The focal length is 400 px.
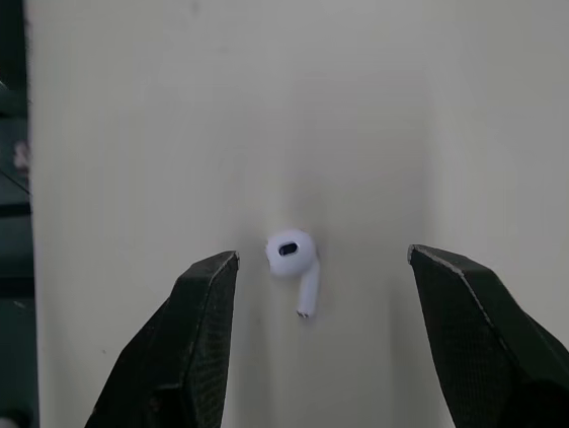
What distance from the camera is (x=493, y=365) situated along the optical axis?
62 millimetres

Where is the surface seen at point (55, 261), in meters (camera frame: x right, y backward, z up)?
(-0.083, -0.143, -0.017)

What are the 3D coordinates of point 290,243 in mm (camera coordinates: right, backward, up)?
(2, -138, -10)

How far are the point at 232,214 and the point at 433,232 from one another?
7.3 centimetres

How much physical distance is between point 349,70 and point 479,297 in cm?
9.3

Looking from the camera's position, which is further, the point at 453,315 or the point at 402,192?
the point at 402,192

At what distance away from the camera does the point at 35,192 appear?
5.60 inches

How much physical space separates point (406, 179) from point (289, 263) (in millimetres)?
52

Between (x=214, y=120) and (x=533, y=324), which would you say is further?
(x=214, y=120)

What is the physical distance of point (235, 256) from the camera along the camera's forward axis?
113 millimetres

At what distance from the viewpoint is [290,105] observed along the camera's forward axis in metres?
0.136

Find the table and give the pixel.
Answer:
(495,89)

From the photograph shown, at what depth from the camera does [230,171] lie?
13.8 centimetres

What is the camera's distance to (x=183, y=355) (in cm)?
6.2

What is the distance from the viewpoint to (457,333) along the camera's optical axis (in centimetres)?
7.5

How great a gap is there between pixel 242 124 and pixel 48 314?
9.9 centimetres

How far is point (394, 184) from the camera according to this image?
14.0 centimetres
